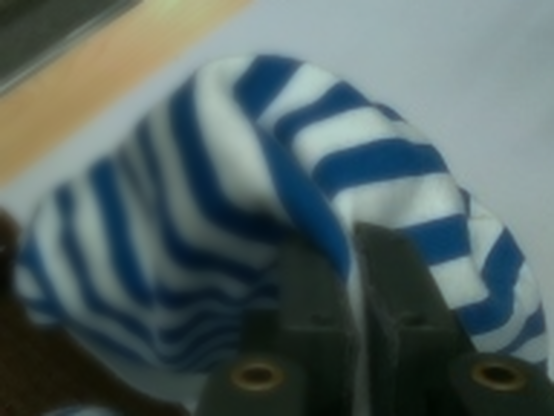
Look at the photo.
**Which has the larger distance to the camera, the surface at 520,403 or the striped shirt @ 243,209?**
the striped shirt @ 243,209

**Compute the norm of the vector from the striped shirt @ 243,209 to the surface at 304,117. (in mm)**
24 millimetres

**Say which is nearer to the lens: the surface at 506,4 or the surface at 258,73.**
the surface at 258,73

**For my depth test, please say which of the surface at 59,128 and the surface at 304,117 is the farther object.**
the surface at 59,128

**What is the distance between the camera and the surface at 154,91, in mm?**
531 millimetres

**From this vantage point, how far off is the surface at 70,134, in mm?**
528 millimetres

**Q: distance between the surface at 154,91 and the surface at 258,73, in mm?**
423 millimetres

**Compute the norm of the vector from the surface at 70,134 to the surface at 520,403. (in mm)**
510 millimetres

